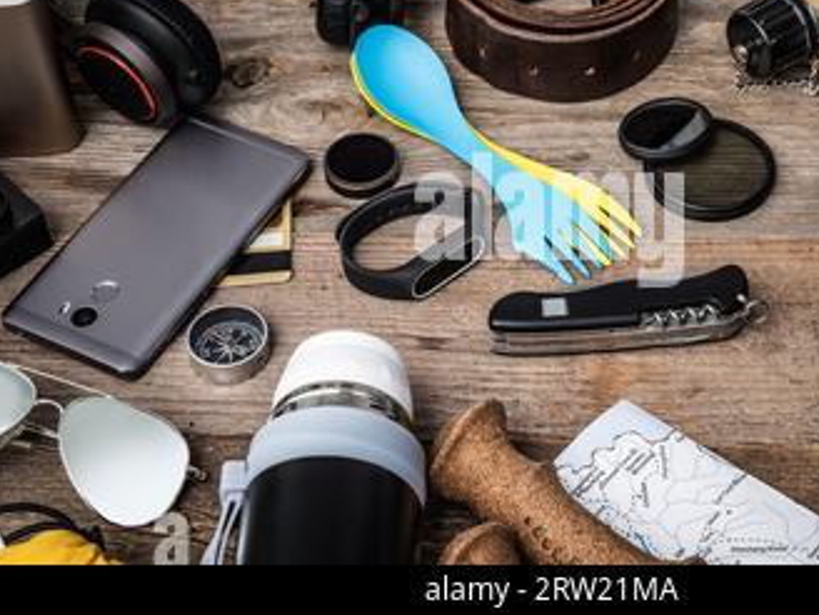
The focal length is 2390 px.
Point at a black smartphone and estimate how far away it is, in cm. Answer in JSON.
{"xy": [158, 246], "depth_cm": 100.4}
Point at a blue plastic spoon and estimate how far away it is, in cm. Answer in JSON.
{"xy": [448, 126], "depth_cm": 105.7}
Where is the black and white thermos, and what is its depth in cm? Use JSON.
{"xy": [330, 463], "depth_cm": 85.2}
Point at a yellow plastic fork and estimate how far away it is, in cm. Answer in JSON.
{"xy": [553, 178], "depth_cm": 103.6}
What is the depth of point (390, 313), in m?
0.992
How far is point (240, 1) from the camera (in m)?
1.129
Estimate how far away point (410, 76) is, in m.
1.076
